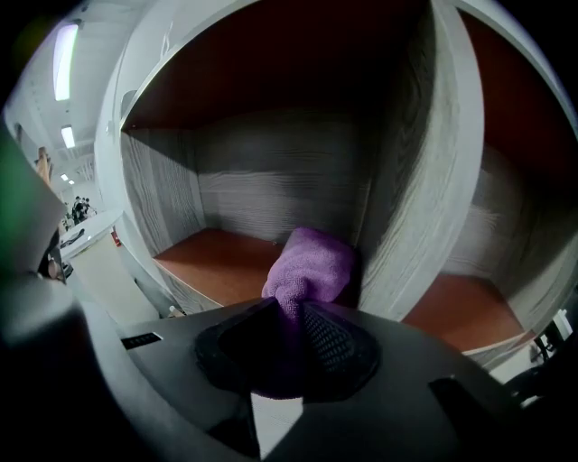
Prompt: Estimate the distance between the camera and the upright divider at <411, 207>. (in meters) Format: JSON
Response: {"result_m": 0.054}

Prompt: Depth check: which is nearer the camera, the spot at <261, 182> or the spot at <310, 108>? Format: JSON
Response: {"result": "spot at <310, 108>"}

Prompt: Tell me the distance from the camera to the spot at <301, 165>. (in meters) Format: JSON
Response: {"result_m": 0.167}

Prompt: What's the range from the camera to the spot at <275, 244>? (in meters) Format: JSON
Response: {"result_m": 0.226}

